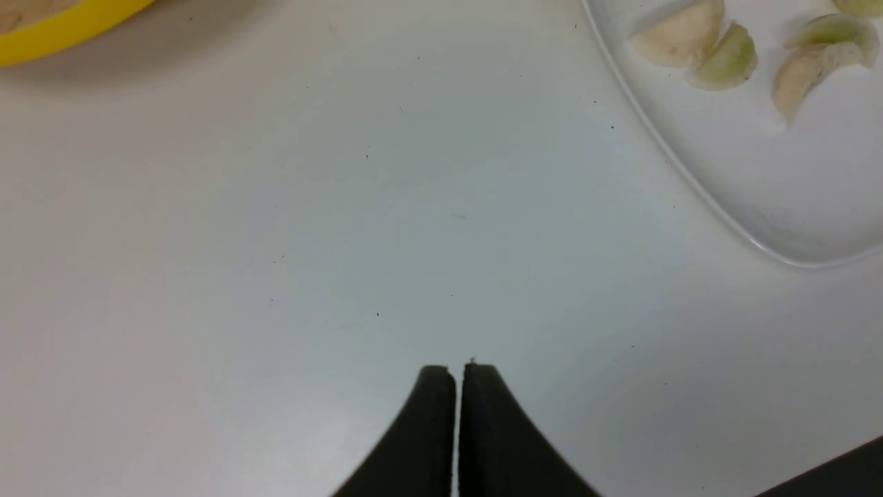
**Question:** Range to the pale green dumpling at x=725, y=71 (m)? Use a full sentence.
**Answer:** Along the camera's viewing axis, the pale green dumpling at x=725, y=71 is 0.360 m out.

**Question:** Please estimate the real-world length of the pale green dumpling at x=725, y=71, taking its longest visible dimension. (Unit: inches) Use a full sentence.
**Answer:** Based on the photo, the length of the pale green dumpling at x=725, y=71 is estimated at 1.6 in.

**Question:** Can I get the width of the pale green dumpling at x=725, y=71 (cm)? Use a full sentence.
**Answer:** The true width of the pale green dumpling at x=725, y=71 is 2.6 cm.

